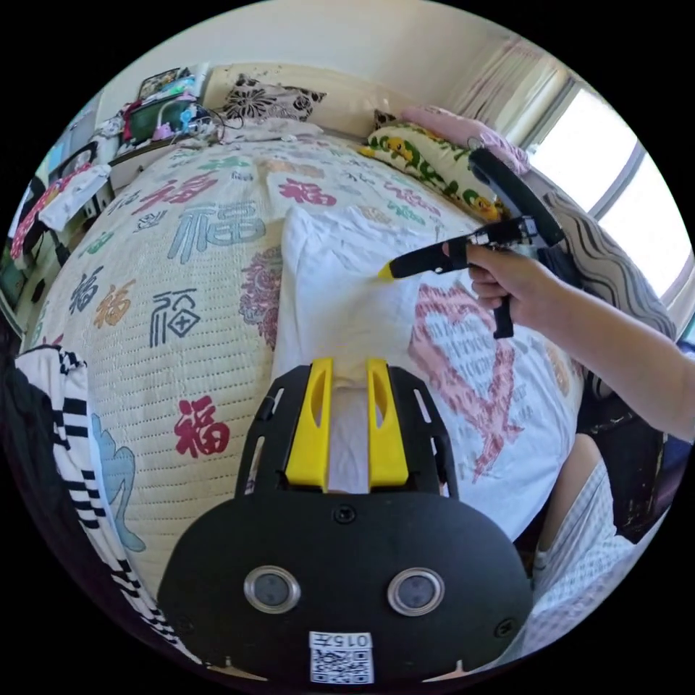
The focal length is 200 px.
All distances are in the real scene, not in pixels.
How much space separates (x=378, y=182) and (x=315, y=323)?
0.659 metres

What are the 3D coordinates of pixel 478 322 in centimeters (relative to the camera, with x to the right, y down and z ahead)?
(23.4, -5.8, 32.6)

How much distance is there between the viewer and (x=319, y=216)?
32.6 cm

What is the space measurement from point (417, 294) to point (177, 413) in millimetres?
334

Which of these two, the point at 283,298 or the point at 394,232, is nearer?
the point at 283,298

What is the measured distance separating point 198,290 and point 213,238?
11.0 centimetres

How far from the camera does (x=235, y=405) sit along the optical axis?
0.521ft

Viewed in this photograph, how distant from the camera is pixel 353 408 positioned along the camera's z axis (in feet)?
0.633

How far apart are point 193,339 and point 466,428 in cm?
32.1

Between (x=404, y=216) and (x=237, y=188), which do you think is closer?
(x=237, y=188)

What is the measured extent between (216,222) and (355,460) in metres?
0.394

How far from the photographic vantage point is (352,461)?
169 millimetres

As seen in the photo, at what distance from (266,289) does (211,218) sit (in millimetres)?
210

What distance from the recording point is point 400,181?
26.75 inches

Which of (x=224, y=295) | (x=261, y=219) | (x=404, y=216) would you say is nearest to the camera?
(x=224, y=295)

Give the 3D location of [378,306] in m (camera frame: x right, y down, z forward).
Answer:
(0.035, -0.061, 0.255)

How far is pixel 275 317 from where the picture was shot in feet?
0.681

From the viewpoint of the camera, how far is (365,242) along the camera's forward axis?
1.066ft

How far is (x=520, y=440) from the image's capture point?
0.239m

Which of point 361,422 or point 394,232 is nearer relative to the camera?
point 361,422

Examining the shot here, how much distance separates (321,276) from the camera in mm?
253

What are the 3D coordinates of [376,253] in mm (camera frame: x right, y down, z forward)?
(44, -170, 318)

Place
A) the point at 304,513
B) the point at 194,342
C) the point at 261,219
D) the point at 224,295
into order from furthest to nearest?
the point at 261,219
the point at 224,295
the point at 194,342
the point at 304,513
